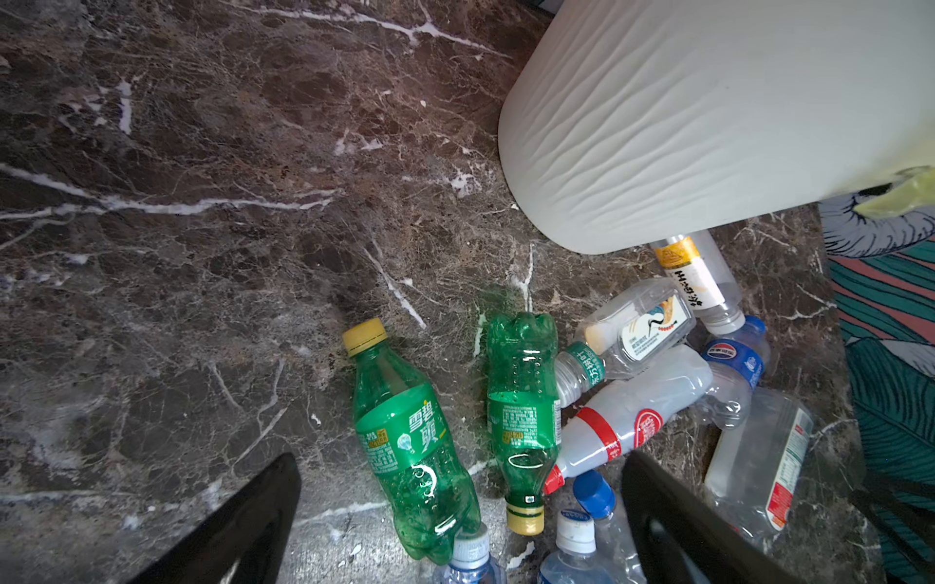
In a horizontally flipped copy of this image, which side of the small green bottle @ (401, 424) would the yellow label @ (677, 254) be on, left or right?
Answer:
Left
If x increases rightward in the image, is the image x of the blue label @ (725, 351) minus the image x of the small green bottle @ (401, 424) positive or negative?
Answer:
Positive
Within the frame, could more equal-width items be lined up side by side to the left of the yellow label @ (677, 254) than to its right?
Answer:
Yes
For the yellow label @ (677, 254) and the small green bottle @ (401, 424) to be equally far from the camera by moving only the yellow label @ (677, 254), should the yellow label @ (677, 254) go away from the camera or toward the camera?
Answer:
Toward the camera
Which of the small green bottle @ (401, 424) or the yellow label @ (677, 254) would a wiper moving downward from the image's top border reach sooner?
Answer:
The yellow label
